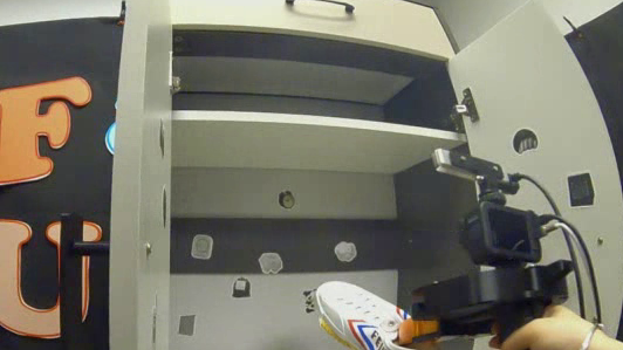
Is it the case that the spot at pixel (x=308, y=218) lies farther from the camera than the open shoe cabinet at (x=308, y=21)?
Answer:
yes
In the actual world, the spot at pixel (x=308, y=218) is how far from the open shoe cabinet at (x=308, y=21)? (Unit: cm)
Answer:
Around 42.8 centimetres.
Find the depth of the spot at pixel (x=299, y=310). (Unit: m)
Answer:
The spot at pixel (x=299, y=310) sits about 0.717 metres away.
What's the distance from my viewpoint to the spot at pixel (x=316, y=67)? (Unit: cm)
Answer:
Approximately 67.4 centimetres.
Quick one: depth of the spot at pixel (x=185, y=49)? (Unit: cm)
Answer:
About 55.6 centimetres from the camera.
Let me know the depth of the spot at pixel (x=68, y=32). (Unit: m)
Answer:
Maybe 0.853 metres.
